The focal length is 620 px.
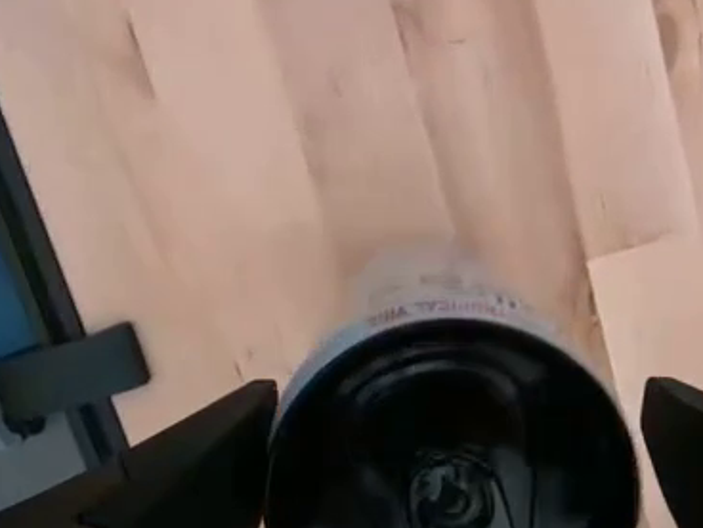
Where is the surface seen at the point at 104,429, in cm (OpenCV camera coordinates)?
(-9.7, 6.6, 25.0)

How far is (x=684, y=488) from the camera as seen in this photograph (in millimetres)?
87

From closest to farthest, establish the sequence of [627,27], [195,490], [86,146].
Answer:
[195,490]
[627,27]
[86,146]

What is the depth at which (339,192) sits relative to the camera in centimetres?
23.4

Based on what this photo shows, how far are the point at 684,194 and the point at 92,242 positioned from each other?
8.87 inches

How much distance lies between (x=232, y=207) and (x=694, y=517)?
18.9 cm

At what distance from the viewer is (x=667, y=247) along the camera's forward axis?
227 mm

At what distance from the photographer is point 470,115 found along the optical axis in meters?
0.23

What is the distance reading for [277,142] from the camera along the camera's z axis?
0.23m

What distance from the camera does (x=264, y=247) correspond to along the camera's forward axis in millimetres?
239

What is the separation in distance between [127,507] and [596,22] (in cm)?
22.2

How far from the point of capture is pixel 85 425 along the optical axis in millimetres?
250

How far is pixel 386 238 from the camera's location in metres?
0.23

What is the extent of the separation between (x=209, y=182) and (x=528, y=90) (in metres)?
0.12

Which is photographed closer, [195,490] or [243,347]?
[195,490]

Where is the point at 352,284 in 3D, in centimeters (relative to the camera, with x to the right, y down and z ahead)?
(0.1, 0.8, 23.8)

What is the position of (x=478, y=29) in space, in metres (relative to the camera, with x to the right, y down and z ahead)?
(0.046, -0.084, 0.223)

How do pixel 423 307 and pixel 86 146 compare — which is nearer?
pixel 423 307

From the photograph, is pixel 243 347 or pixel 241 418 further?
pixel 243 347

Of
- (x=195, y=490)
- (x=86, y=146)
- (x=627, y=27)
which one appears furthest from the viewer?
(x=86, y=146)

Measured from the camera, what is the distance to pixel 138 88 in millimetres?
235

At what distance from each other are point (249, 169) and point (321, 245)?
1.53 inches

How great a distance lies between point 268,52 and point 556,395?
18.2cm
